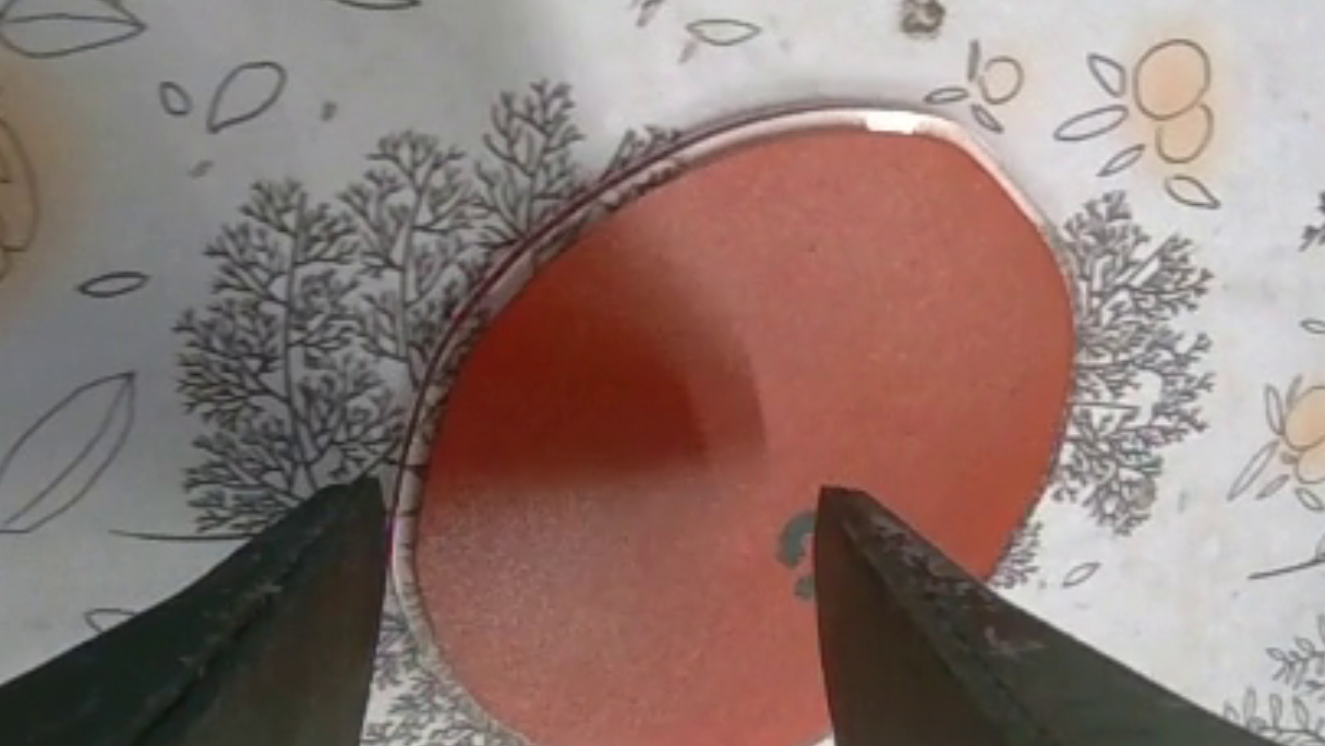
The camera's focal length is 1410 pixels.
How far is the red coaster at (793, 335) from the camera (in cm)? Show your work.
Physical size ≈ 8.5 cm
Edges: (480, 703), (999, 185)
Size in pixels = √((999 - 480)² + (703 - 185)²) = 733 px
Depth = focal length · physical size / size in pixels = 1410 · 8.5 / 733 = 16.4 cm
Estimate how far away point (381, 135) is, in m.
0.14
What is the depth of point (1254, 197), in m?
0.18
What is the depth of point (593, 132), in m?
0.15
